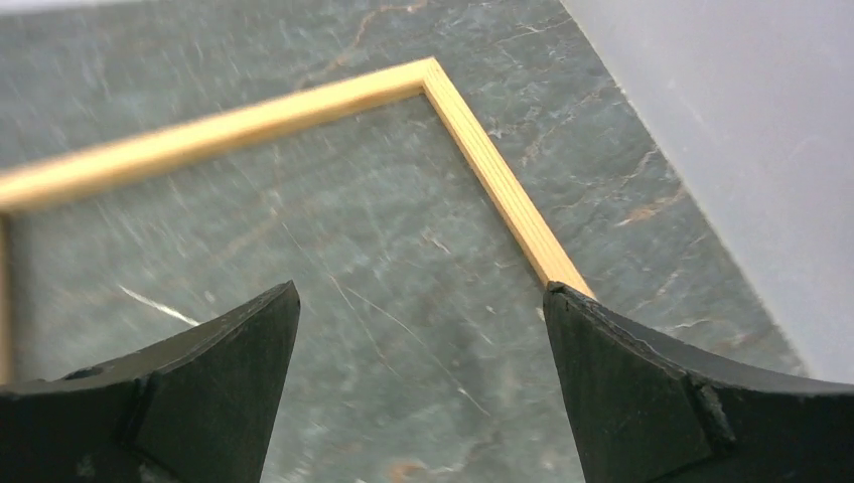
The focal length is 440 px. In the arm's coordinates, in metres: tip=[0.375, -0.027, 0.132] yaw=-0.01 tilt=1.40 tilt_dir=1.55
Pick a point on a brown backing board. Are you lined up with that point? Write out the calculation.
Brown backing board: pixel (63, 178)
Where the gripper would land if it went straight down: (412, 371)
Error right in the picture ~ -0.233 m
Error up in the picture ~ 0.121 m
Picture right, in the arm's axes = (cos(yaw), sin(yaw)) = (cos(-0.01), sin(-0.01)) = (1.000, -0.010)
Picture up, in the arm's axes = (-sin(yaw), cos(yaw)) = (0.010, 1.000)
Move = error right * picture right + error up * picture up = -0.233 * (1.000, -0.010) + 0.121 * (0.010, 1.000) = (-0.232, 0.123) m
Goal = tip + move = (0.375, -0.027) + (-0.232, 0.123) = (0.143, 0.096) m
Distance to move = sqrt((-0.232)**2 + 0.123**2) = 0.263 m
Lined up (within 0.02 m)? 0.263 >= 0.02, so no
